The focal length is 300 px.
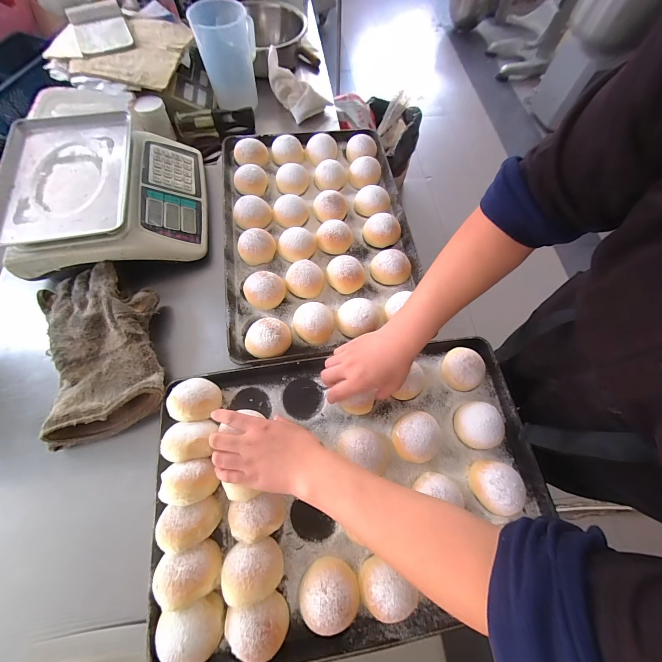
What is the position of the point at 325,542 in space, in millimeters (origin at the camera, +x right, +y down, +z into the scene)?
(-8, 323, 457)

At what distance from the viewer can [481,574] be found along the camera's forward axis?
24.8cm

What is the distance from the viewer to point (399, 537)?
0.30 metres

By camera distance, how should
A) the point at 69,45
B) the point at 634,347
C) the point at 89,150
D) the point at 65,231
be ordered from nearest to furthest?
the point at 634,347, the point at 65,231, the point at 89,150, the point at 69,45

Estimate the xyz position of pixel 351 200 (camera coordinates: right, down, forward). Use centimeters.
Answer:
(5.0, -32.0, 73.7)

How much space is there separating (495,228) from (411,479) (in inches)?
15.66

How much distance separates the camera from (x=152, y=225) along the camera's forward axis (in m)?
0.59

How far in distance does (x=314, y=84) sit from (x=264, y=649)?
1.43m

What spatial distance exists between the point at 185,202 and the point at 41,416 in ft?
1.62

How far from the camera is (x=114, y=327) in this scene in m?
0.52

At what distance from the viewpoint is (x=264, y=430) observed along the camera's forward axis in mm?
413

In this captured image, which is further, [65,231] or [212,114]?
[212,114]

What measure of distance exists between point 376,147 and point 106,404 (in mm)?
821

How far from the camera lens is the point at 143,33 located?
83.1 cm

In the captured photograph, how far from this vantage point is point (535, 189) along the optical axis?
322mm

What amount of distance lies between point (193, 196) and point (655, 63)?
72.7 cm

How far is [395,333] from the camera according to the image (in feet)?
1.44

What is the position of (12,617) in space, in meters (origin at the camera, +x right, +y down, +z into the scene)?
(-0.479, 0.431, 0.451)

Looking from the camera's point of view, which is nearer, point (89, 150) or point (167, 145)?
point (89, 150)

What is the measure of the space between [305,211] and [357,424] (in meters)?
0.47

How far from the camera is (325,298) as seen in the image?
2.030 ft

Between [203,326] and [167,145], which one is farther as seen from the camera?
[167,145]

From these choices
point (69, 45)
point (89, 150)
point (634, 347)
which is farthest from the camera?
point (69, 45)
